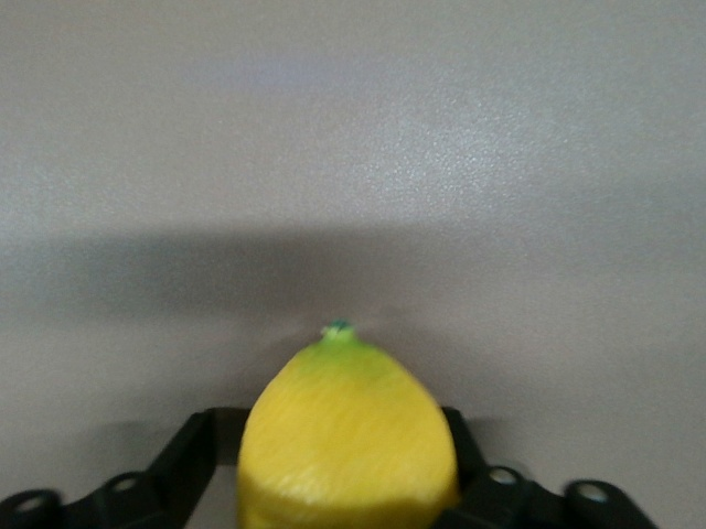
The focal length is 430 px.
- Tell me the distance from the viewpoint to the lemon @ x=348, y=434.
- 4.2 inches
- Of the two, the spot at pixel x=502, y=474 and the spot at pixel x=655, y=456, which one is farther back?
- The spot at pixel x=655, y=456
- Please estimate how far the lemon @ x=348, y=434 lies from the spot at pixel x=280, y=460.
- 0.7 inches
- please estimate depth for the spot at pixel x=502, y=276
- 5.4 inches
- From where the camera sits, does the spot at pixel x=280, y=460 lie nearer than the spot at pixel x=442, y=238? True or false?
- True
